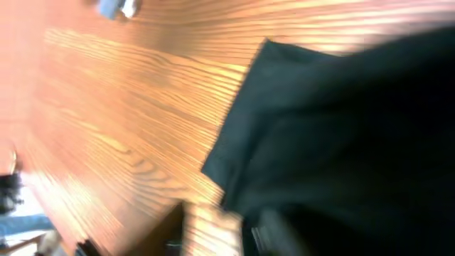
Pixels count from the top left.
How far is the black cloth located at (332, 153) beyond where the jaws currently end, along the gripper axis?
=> 0.102 m.
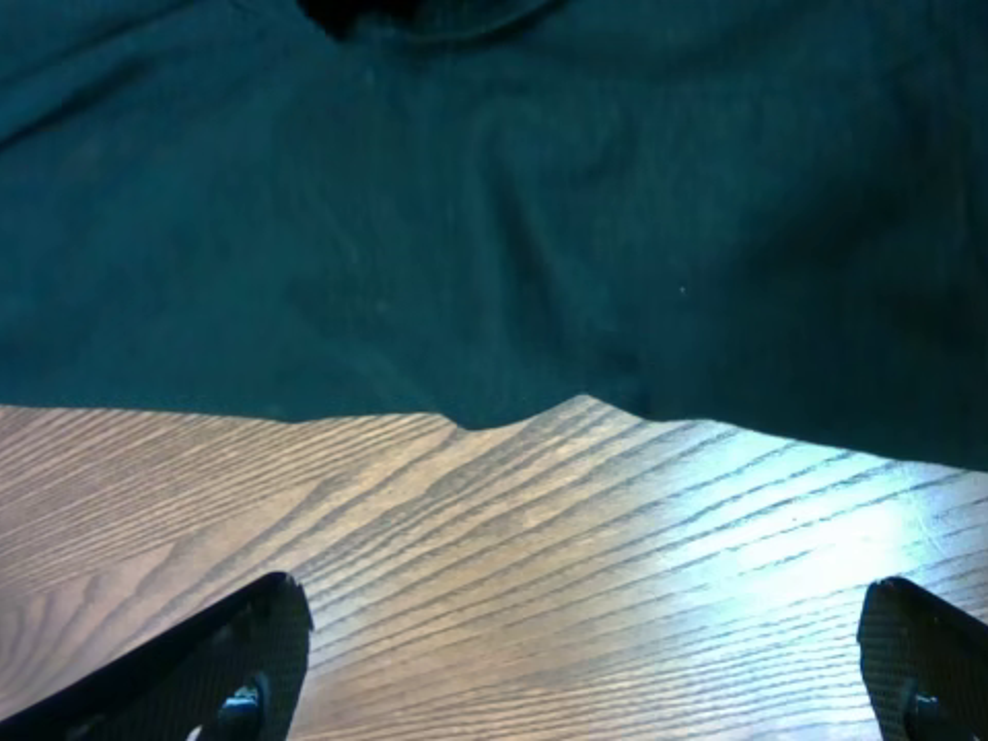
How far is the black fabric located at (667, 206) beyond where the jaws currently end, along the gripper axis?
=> 0.126 m.
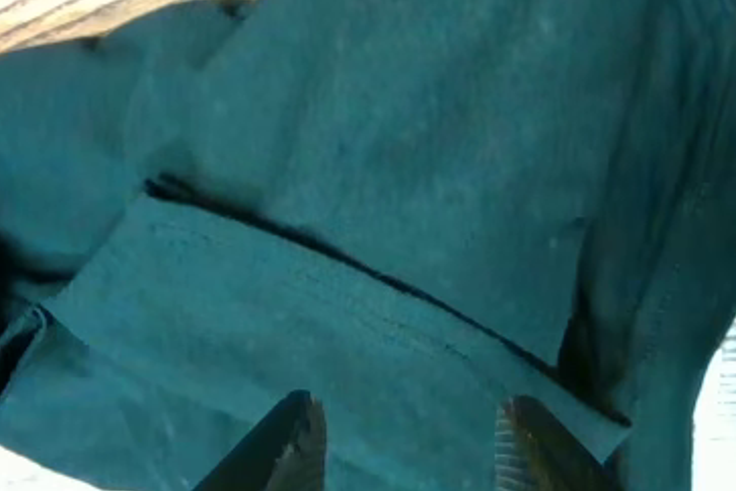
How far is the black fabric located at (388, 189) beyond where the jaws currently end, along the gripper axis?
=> 0.090 m.
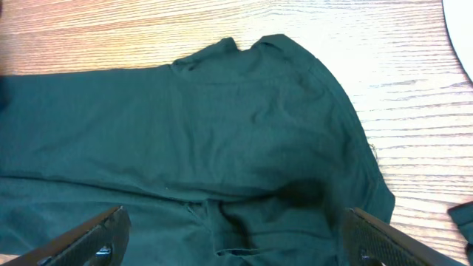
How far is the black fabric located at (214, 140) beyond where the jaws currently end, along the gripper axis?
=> 0.198 m.
